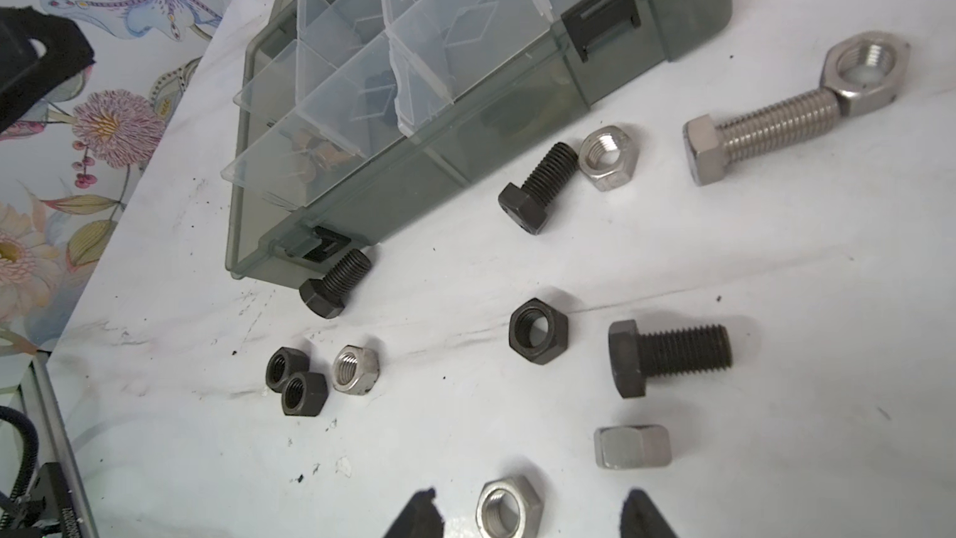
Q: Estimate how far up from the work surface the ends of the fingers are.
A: 78 mm
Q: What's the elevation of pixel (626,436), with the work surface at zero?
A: 23 mm
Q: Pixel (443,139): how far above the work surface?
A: 42 mm
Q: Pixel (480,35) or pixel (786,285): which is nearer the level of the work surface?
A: Pixel (786,285)
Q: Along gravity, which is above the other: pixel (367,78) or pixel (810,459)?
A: Pixel (367,78)
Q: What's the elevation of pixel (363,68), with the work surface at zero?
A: 53 mm
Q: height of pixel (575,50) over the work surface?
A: 42 mm
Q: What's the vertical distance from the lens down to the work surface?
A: 170 mm
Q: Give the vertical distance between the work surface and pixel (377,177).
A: 45 mm
